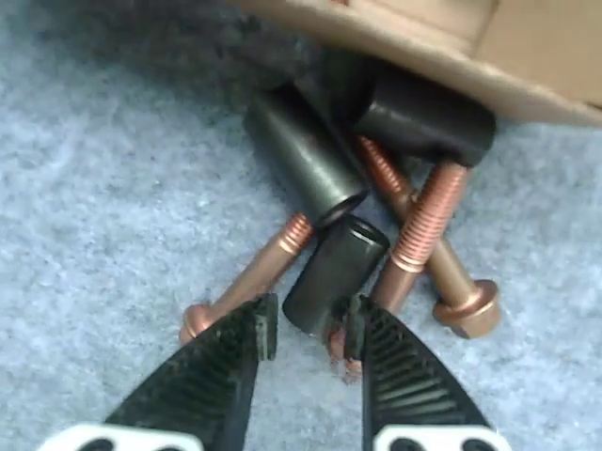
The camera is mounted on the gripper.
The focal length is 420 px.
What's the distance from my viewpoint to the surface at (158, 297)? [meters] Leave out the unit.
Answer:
0.139
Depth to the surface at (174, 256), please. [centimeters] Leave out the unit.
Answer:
13.4
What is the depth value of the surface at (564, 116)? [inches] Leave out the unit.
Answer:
3.1
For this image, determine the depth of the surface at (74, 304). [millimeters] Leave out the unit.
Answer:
142
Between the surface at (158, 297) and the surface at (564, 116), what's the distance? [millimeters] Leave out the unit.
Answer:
122
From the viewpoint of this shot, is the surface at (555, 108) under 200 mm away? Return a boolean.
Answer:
True
